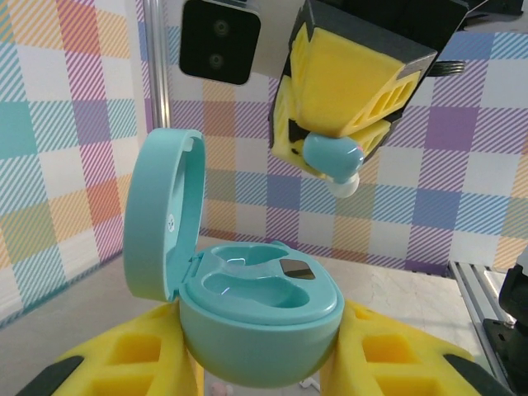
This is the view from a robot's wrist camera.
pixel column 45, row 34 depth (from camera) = 55.7 cm
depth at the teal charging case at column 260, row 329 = 5.9 cm
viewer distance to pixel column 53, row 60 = 57.6 cm
